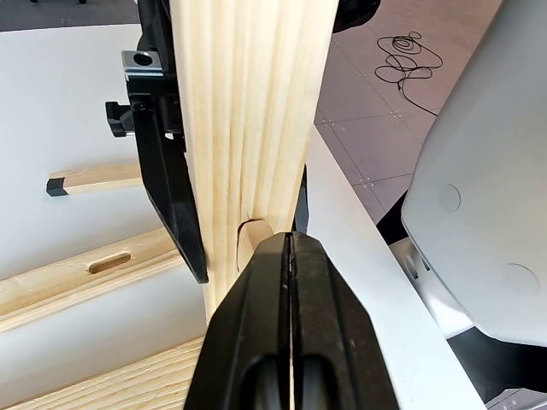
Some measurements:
Looking through the camera, pixel (x=183, y=184) is about 11.6 cm away.
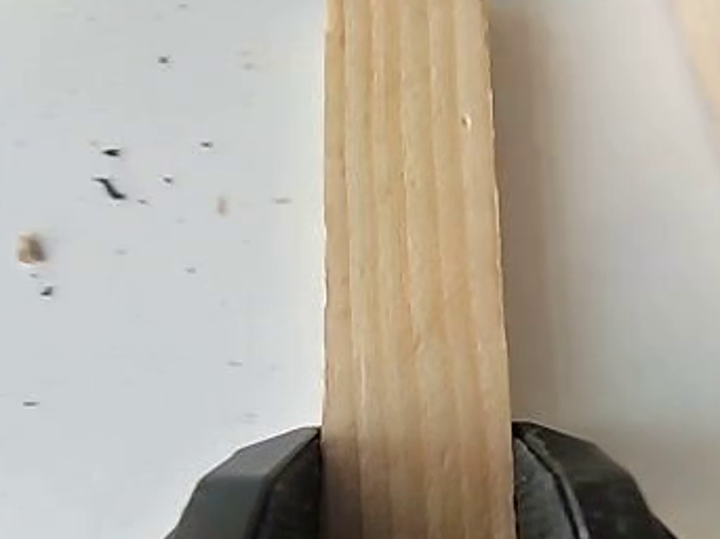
Looking through the camera, pixel (x=521, y=403) is about 11.0 cm away.
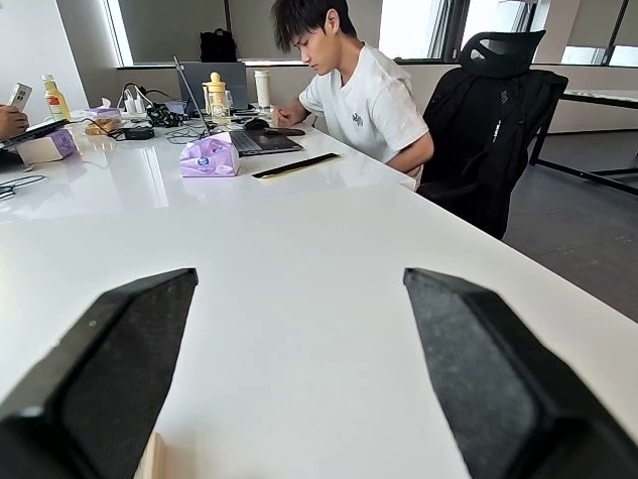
Looking through the camera, pixel (x=377, y=63) is about 90.3 cm away.
